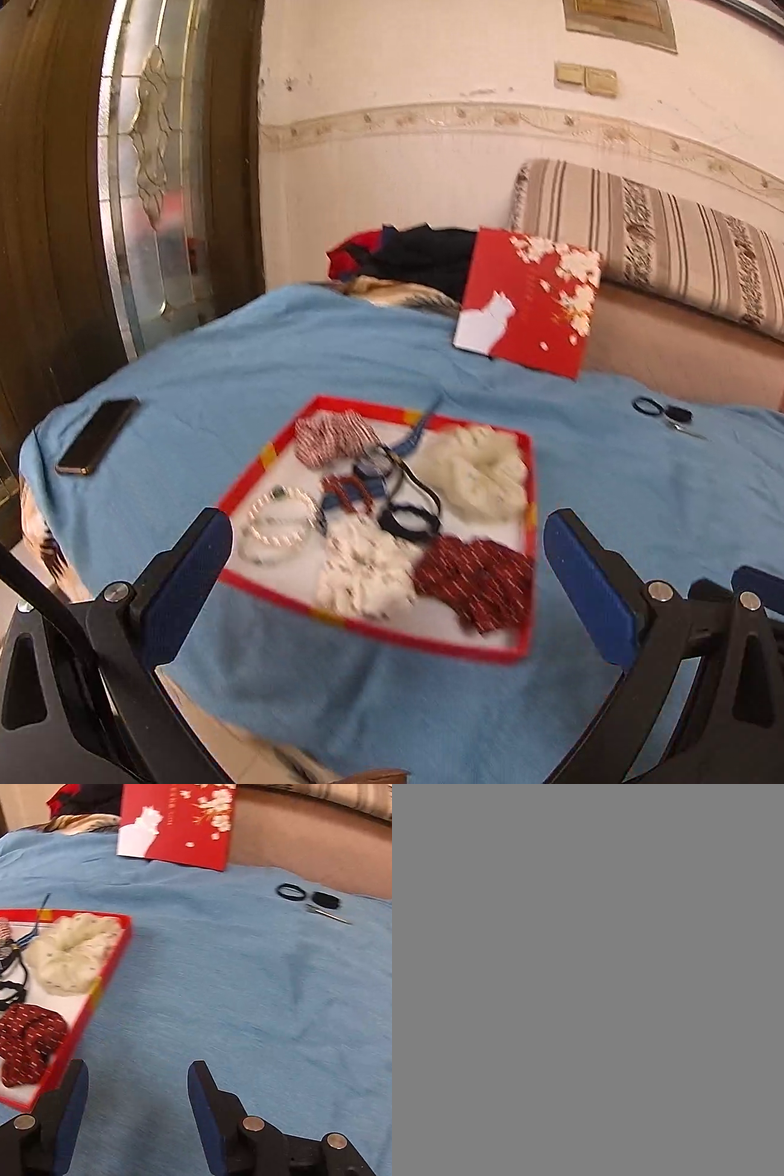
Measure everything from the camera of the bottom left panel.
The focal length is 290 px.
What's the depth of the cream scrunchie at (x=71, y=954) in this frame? Approximately 29.4 cm
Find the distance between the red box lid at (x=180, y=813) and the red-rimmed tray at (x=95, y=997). Approximately 42.0 cm
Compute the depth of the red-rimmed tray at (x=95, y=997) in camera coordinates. Approximately 27.9 cm
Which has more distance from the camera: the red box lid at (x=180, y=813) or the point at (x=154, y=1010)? The red box lid at (x=180, y=813)
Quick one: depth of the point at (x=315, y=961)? Approximately 35.6 cm
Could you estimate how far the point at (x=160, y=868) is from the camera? Approximately 52.9 cm
